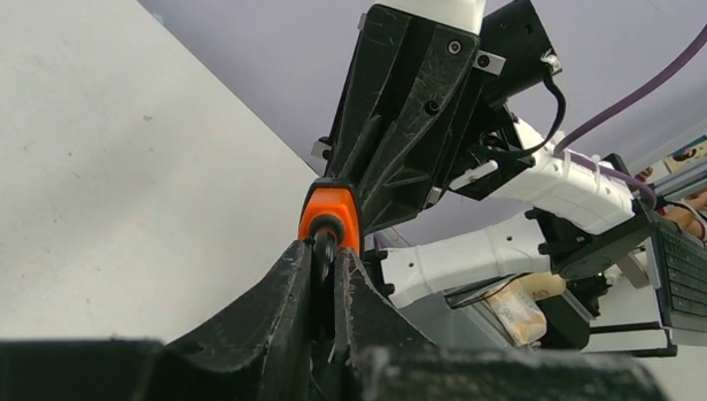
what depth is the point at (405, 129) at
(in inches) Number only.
9.4
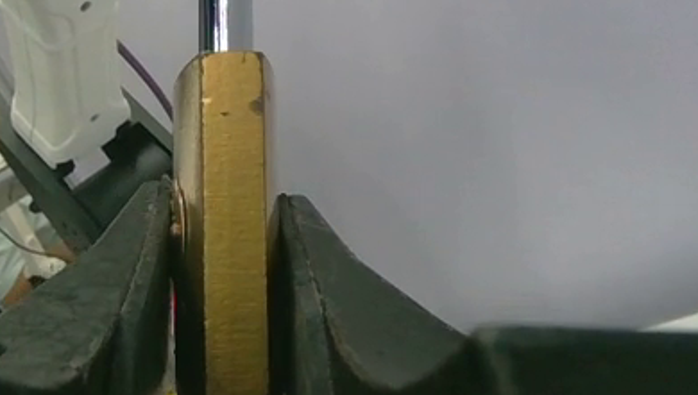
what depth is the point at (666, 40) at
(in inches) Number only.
27.5
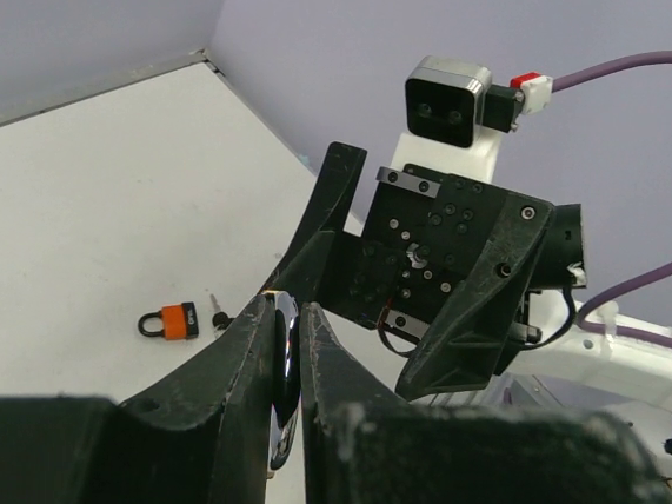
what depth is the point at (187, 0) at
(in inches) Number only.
32.8
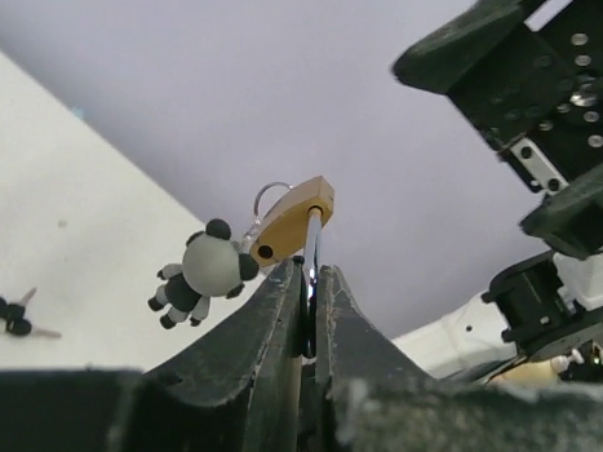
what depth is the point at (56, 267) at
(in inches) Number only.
26.0
